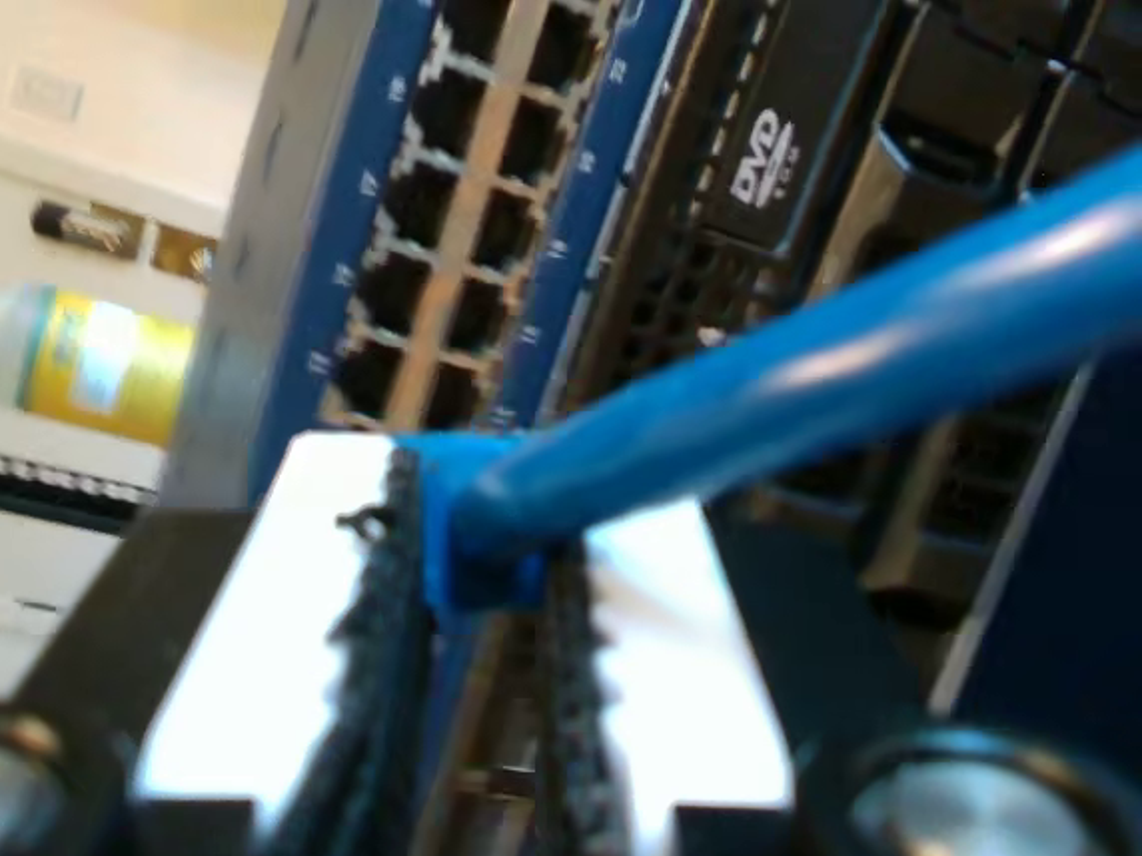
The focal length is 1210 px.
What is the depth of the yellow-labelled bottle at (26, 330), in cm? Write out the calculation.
True size ≈ 6.6 cm
Edge pixels: (7, 403), (39, 286)
Apparent size = √((39 - 7)² + (403 - 286)²) = 121 px
Distance from the camera = focal length × true size / apparent size = 1210 × 6.6 / 121 = 66.0 cm
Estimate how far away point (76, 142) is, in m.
2.79
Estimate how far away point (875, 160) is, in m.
0.19
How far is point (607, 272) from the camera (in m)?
0.19
